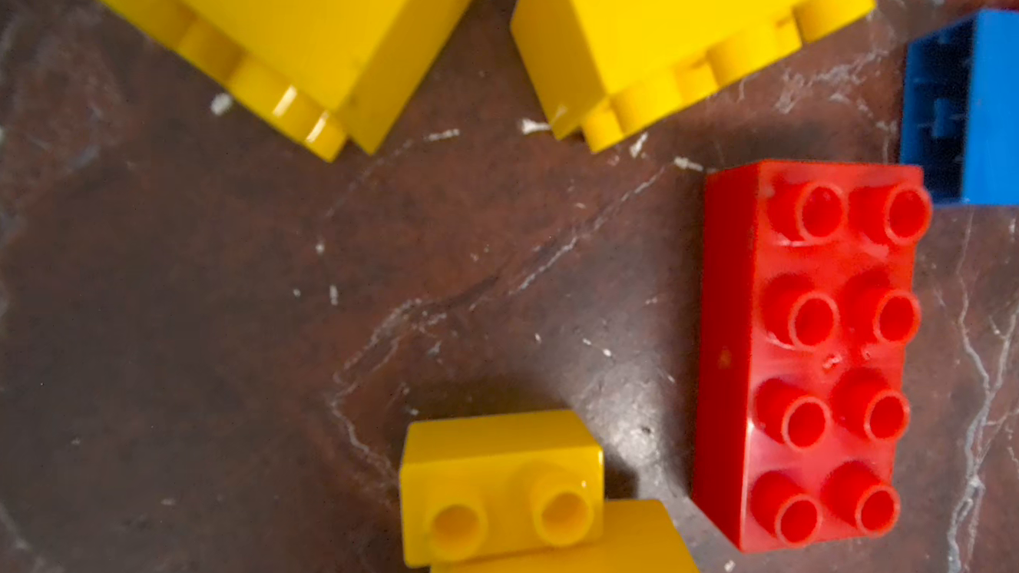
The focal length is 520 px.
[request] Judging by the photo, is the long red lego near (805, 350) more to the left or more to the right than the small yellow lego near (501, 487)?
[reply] Right.
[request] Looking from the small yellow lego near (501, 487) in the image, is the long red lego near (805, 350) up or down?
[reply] Up.
